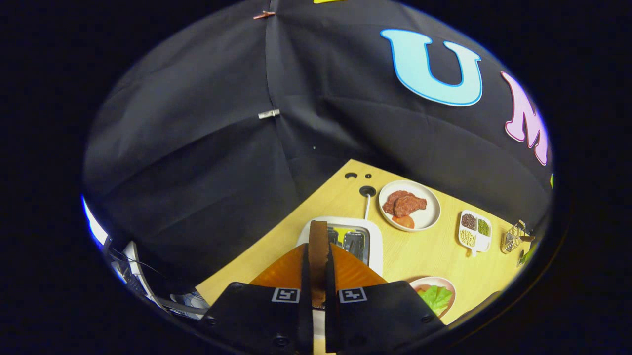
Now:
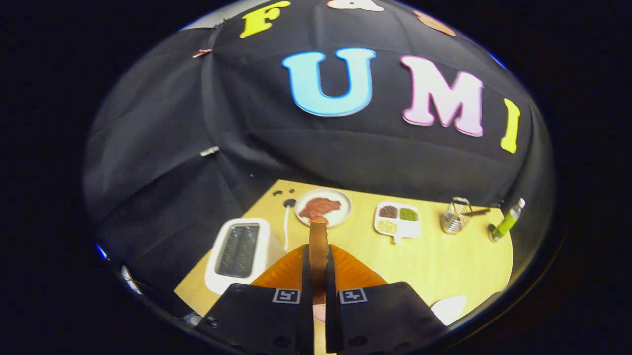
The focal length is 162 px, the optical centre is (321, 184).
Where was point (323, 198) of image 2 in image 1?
[409, 193]
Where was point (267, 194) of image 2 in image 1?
[337, 174]
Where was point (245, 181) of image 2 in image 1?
[305, 154]
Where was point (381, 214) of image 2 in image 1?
[463, 222]
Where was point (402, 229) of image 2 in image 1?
[478, 242]
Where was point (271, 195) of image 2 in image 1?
[343, 176]
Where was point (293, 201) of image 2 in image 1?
[371, 189]
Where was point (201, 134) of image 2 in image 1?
[261, 94]
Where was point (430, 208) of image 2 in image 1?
[497, 224]
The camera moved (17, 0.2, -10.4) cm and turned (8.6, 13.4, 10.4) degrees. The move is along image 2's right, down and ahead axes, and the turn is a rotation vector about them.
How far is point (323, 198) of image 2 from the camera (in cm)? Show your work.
In image 1: (409, 193)
Lens distortion: too large to triangulate
Depth by eye: about 60.9 cm
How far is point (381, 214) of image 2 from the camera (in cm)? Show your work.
In image 1: (463, 222)
Lens distortion: too large to triangulate
Depth by eye: about 51.8 cm
